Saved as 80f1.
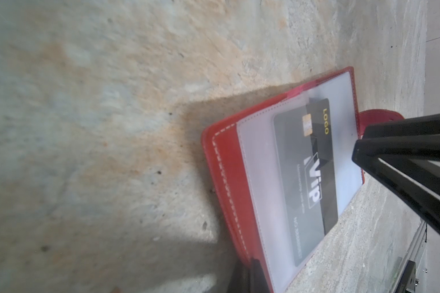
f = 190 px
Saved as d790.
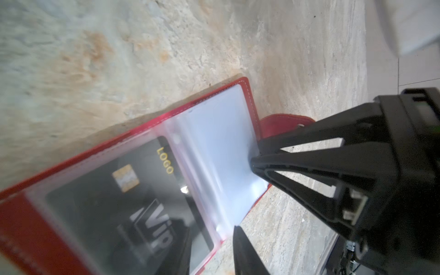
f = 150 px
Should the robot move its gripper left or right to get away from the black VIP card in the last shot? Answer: Right.
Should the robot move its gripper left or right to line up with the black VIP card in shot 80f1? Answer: Right.
